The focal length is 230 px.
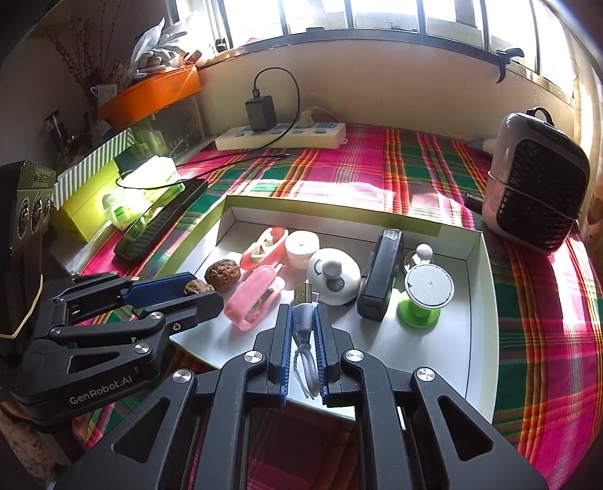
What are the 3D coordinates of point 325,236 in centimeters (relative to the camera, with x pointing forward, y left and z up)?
(21.1, -2.3, 1.5)

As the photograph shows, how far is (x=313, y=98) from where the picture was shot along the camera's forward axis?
1.366 ft

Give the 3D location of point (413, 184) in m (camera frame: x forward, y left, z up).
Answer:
(0.255, -0.141, 0.085)

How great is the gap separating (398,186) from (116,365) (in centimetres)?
30.1

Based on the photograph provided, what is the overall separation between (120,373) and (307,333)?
89mm

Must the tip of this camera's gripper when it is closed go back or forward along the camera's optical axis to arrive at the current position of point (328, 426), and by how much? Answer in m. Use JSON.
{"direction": "back", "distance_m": 0.020}

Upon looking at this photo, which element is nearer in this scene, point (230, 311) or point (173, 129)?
point (230, 311)

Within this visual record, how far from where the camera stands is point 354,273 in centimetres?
16.3

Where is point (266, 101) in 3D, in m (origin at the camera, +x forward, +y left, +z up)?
(0.360, 0.061, 0.280)

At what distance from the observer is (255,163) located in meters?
0.356

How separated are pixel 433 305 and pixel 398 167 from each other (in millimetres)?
237

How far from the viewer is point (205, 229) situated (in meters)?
0.206

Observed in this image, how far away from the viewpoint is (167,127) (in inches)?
16.05

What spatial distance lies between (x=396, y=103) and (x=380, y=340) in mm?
446

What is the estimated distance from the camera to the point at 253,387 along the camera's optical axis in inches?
2.65

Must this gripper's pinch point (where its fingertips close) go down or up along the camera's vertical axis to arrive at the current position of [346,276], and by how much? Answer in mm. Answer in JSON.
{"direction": "up", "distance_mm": 20}

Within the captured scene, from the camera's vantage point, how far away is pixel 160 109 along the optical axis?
1.148 ft

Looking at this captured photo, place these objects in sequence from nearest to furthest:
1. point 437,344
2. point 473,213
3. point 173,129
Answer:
point 437,344
point 473,213
point 173,129

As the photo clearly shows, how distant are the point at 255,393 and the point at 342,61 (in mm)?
512

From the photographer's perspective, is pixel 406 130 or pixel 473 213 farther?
pixel 406 130

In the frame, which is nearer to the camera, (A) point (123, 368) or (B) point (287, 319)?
(A) point (123, 368)

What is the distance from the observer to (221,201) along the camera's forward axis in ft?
0.717

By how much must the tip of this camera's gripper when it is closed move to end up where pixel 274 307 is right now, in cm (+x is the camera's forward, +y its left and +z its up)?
(4.1, 2.0, -0.4)

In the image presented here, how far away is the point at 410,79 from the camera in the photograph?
31.5 centimetres

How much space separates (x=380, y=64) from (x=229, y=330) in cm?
49.4

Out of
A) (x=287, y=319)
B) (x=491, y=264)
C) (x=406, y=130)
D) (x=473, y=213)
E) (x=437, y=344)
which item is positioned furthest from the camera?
(x=406, y=130)

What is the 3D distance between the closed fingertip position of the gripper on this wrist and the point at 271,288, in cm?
4.7
